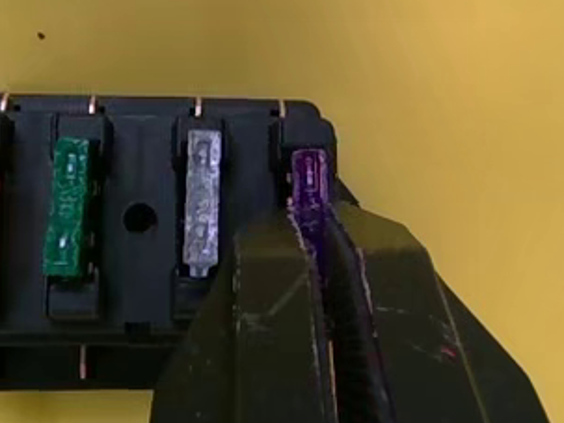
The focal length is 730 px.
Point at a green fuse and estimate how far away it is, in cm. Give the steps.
Position in the image: (67, 233)
Edge pixels: (62, 276), (75, 139)
Size in pixels = √((75 − 62)² + (276 − 139)²) = 138 px
Actual size ≈ 2.2 cm
Depth = focal length × actual size ÷ size in pixels = 730 × 2.2 ÷ 138 = 11.6 cm
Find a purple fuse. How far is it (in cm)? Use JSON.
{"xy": [311, 164], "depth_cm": 11.3}
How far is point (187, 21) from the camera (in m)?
0.152
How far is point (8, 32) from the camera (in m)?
0.147
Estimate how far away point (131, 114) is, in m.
0.132
